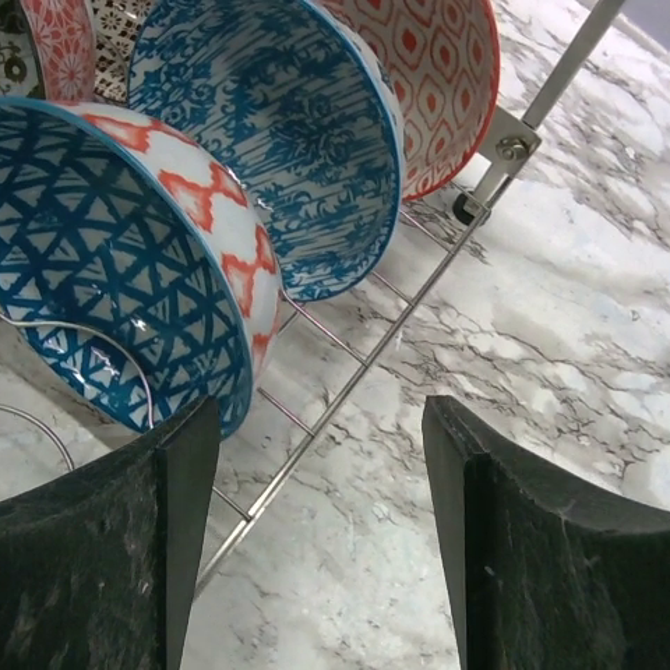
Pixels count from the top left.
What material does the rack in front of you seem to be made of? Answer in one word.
metal

Is the red bowl at (437, 71) left or right of the gripper, and by how much in cm? Write numbers in words.
five centimetres to the right

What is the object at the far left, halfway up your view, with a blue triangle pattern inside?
a bowl

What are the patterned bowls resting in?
a wire dish rack

